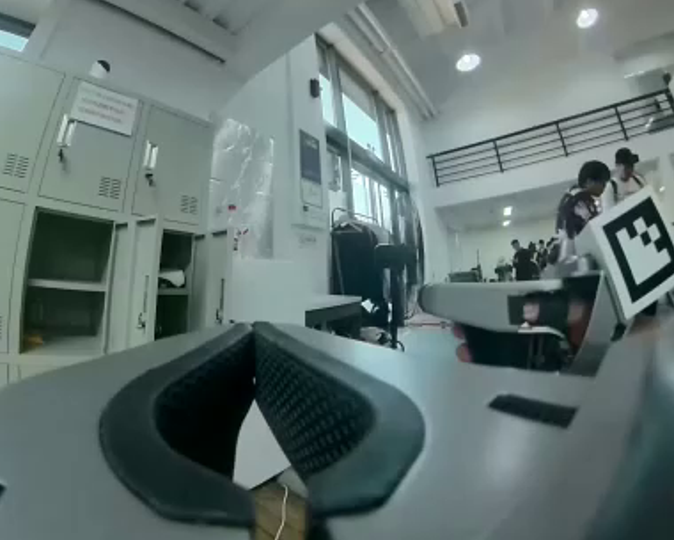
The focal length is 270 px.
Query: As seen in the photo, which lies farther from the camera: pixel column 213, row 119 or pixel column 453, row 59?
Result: pixel column 453, row 59
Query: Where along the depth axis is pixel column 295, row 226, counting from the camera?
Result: about 204.1 centimeters
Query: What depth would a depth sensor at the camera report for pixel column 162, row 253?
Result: about 113.1 centimeters
